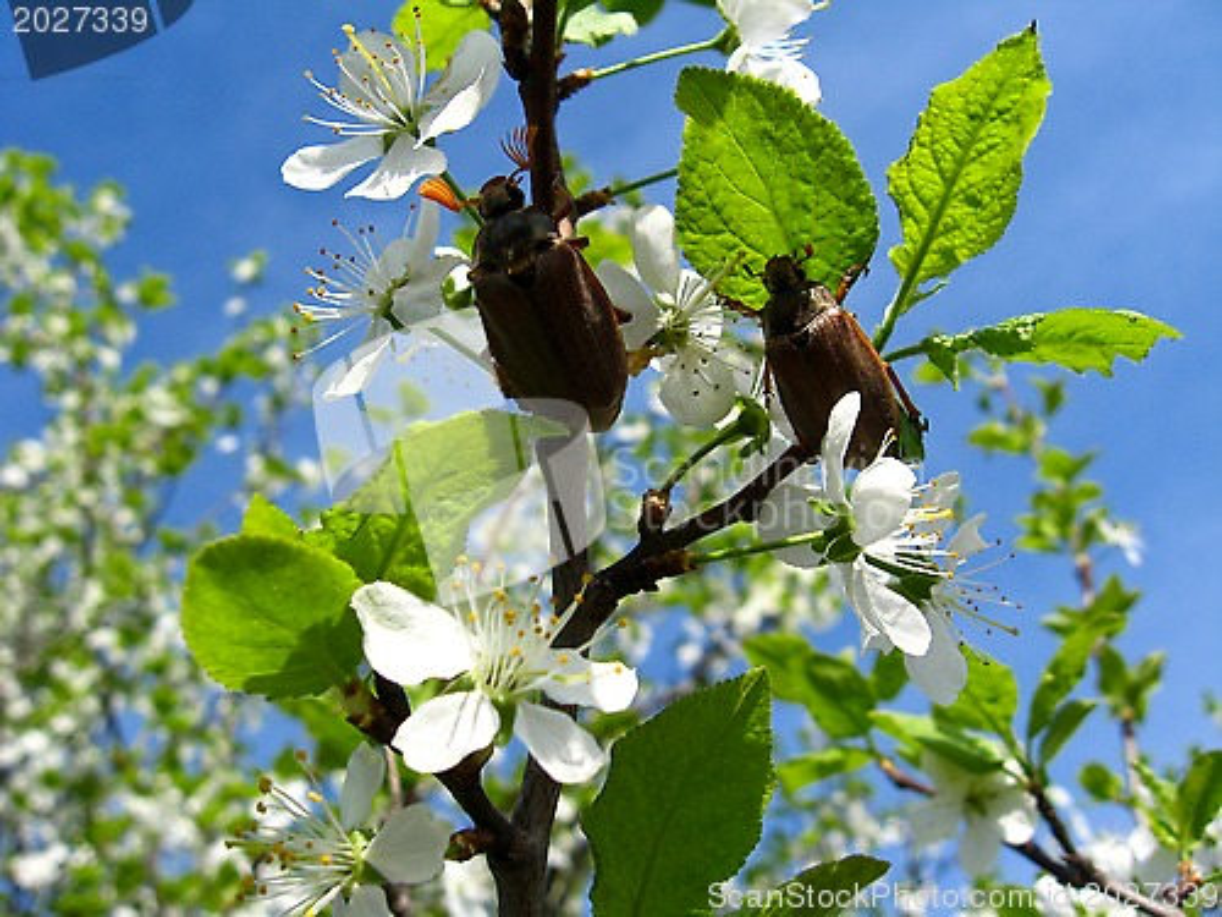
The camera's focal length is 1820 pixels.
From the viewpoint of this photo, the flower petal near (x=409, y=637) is 16.5cm away.
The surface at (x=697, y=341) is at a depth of 19.6cm.
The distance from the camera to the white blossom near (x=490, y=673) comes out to 17.4cm.
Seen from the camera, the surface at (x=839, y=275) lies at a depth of 18.5cm.
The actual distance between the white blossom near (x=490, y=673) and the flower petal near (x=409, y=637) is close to 1.2cm.
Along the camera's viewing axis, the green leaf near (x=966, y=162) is 19.1cm out.
